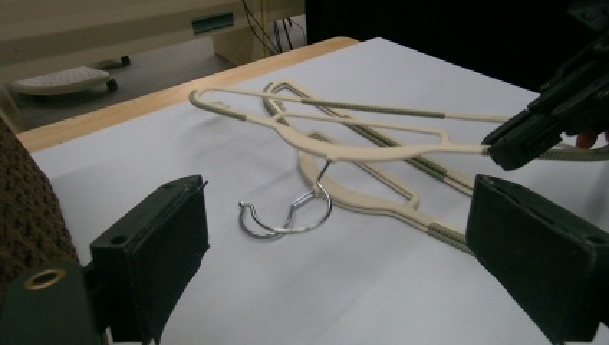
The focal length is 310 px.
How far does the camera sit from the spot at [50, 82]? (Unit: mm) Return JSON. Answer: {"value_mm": 1500}
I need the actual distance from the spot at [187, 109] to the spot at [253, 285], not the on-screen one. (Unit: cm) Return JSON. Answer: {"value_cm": 28.3}
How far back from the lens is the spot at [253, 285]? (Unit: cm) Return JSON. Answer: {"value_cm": 24.1}
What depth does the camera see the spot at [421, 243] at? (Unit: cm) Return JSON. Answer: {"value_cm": 27.2}
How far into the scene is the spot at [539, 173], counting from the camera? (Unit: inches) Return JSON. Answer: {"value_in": 13.5}
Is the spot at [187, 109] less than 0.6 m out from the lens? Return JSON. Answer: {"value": true}
